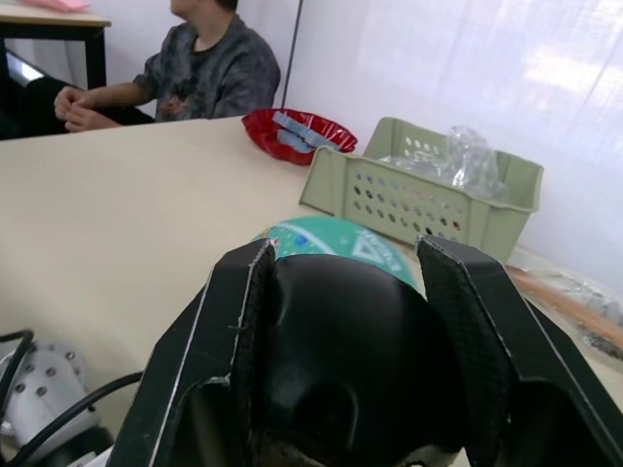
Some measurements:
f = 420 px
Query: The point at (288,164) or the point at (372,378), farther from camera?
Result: point at (288,164)
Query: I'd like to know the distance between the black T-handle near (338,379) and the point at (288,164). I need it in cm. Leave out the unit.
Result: 73.4
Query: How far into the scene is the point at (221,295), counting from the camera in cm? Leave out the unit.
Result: 6.8
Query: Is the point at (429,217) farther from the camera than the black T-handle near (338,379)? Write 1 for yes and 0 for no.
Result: 1
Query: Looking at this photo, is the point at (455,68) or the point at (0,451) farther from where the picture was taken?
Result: point at (455,68)
